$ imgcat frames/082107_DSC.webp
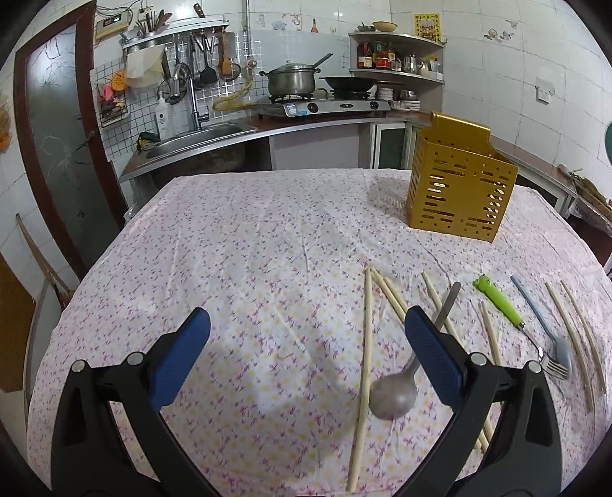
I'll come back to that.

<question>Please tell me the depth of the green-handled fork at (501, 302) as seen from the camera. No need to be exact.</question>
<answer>20 cm.</answer>
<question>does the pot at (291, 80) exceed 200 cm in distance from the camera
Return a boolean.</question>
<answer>False</answer>
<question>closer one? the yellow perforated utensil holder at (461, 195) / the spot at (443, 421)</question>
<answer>The spot at (443, 421).</answer>
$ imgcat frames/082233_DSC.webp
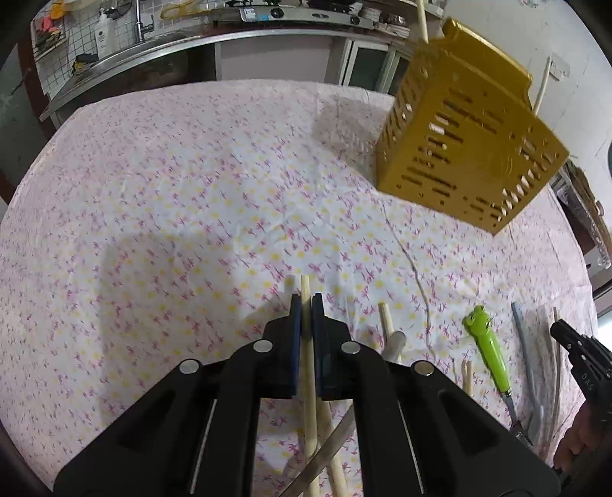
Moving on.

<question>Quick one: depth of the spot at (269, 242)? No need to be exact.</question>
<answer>15 cm.</answer>
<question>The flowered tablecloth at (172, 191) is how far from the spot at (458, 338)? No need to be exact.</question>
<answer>24 cm.</answer>
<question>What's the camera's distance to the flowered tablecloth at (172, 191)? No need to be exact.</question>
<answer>16 cm.</answer>
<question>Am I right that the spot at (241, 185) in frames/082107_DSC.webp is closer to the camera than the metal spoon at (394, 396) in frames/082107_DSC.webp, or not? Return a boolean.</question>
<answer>False</answer>
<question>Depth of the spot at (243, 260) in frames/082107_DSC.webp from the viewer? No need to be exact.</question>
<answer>27 cm.</answer>
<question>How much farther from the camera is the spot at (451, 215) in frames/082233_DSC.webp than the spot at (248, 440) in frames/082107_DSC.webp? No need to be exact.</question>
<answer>7 cm.</answer>
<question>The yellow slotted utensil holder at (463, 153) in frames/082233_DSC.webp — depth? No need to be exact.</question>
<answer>14 cm.</answer>
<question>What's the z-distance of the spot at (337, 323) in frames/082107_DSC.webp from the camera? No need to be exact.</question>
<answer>21 cm.</answer>
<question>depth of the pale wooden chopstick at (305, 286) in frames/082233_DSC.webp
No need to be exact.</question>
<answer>13 cm.</answer>
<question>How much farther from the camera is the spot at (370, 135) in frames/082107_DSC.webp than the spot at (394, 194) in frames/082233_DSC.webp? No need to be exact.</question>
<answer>97 cm.</answer>
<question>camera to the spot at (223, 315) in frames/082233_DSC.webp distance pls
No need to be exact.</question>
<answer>12 cm.</answer>
